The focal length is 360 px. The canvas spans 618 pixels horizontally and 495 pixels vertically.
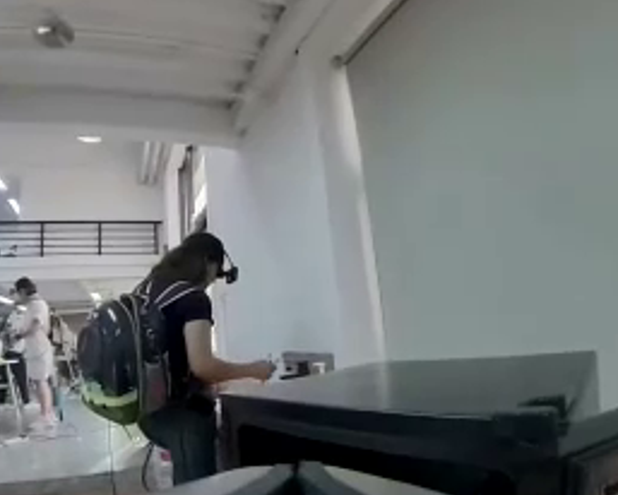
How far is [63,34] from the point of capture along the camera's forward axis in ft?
4.524

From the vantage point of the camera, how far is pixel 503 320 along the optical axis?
1123 millimetres

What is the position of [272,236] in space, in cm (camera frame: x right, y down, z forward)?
(-22.0, -6.8, 222.7)

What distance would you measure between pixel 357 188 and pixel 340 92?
551mm

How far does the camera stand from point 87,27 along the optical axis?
1756mm

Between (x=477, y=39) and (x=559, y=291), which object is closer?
(x=559, y=291)

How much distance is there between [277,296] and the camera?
2.162 meters

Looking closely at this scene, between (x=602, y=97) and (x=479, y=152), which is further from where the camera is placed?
(x=479, y=152)

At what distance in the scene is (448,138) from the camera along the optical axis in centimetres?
133.2

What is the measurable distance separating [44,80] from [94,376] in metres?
2.130

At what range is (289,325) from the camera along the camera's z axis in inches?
79.44

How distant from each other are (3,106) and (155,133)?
42.35 inches

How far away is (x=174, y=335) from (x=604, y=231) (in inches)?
54.12

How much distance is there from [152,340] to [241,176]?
71.57 inches

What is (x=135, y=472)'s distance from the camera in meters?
2.030

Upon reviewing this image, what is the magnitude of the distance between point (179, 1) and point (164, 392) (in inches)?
76.16

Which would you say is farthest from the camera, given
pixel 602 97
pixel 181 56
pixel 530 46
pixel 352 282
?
pixel 181 56

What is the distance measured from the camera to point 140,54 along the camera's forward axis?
206.7cm

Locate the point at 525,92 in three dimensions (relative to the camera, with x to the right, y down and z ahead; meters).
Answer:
(0.685, -0.508, 1.043)

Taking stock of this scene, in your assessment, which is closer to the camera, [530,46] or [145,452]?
[530,46]

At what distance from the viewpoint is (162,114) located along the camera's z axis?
2.505m

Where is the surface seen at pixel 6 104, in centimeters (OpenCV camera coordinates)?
(-201.9, -101.8, 199.3)

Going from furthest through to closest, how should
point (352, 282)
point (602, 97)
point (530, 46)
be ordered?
point (352, 282) → point (530, 46) → point (602, 97)
